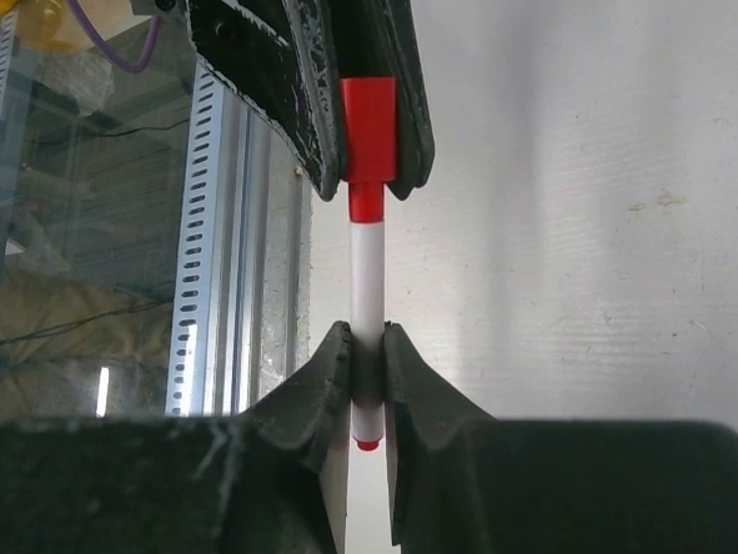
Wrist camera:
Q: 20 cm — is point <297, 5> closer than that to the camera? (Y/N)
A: Y
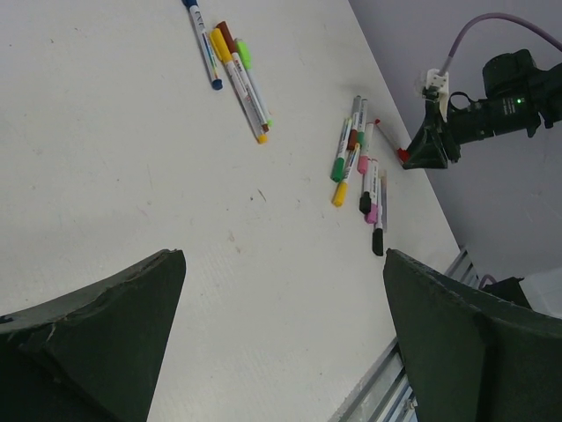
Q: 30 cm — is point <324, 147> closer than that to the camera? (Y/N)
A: N
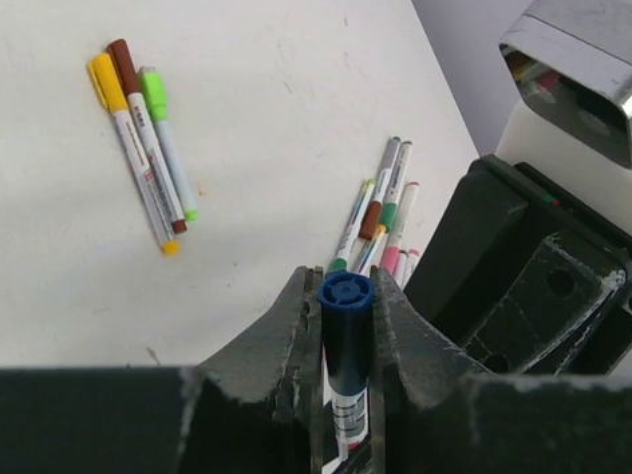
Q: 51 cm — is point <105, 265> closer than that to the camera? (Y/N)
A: Y
